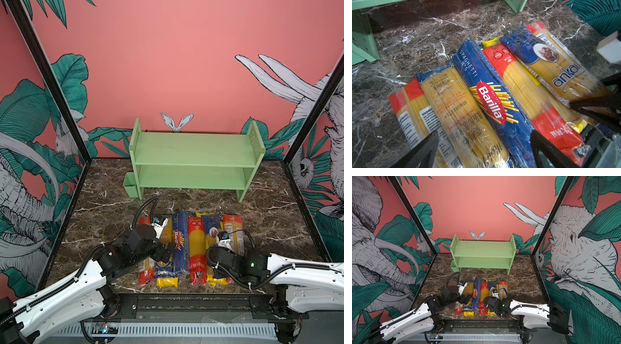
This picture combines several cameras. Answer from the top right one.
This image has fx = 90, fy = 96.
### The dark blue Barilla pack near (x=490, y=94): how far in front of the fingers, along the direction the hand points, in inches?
The remaining forward travel before the fingers are even with the dark blue Barilla pack near (x=490, y=94) is 3.3 inches.

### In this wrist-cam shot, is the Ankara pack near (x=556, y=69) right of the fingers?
Yes.

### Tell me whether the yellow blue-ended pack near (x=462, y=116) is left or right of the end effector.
Relative to my fingers, the yellow blue-ended pack near (x=462, y=116) is on my left.

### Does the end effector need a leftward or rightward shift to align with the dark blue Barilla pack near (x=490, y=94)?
To grasp the dark blue Barilla pack near (x=490, y=94), the jaws have to slide right.

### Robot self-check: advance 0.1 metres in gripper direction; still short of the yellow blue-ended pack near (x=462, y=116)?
No.

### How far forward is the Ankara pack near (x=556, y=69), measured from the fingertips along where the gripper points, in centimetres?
The fingertips would draw level with the Ankara pack near (x=556, y=69) after a forward move of 12.0 centimetres.

